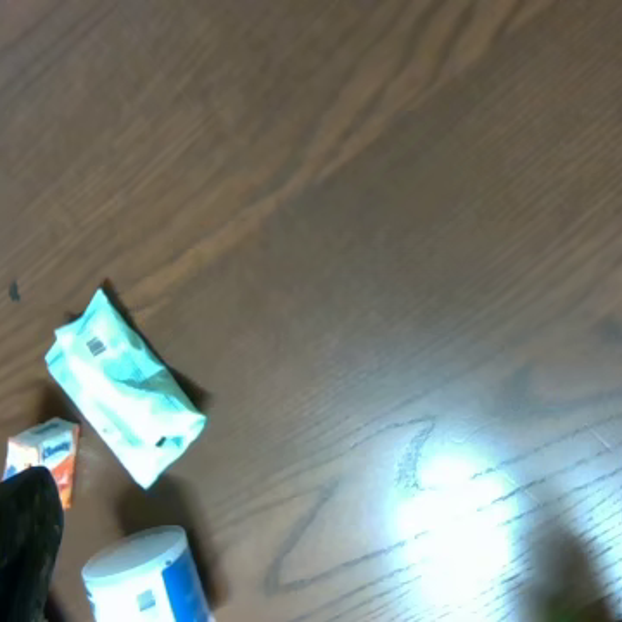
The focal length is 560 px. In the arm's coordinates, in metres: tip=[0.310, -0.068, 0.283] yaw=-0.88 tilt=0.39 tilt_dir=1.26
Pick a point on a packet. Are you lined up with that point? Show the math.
Packet: pixel (121, 387)
Where the gripper would land: (430, 318)
Error right in the picture ≈ -0.221 m
Error up in the picture ≈ -0.055 m
Picture right, in the arm's axes = (cos(yaw), sin(yaw)) = (cos(-0.88), sin(-0.88)) = (0.637, -0.771)
Picture up, in the arm's axes = (-sin(yaw), cos(yaw)) = (0.771, 0.637)
Move = error right × picture right + error up × picture up = -0.221 × (0.637, -0.771) + (-0.055) × (0.771, 0.637) = (-0.183, 0.135) m
Target = tip + move = (0.310, -0.068) + (-0.183, 0.135) = (0.127, 0.067) m
Distance to move = √((-0.183)² + 0.135²) = 0.227 m
Lined up (within 0.02 m)? 0.227 ≥ 0.02, so no
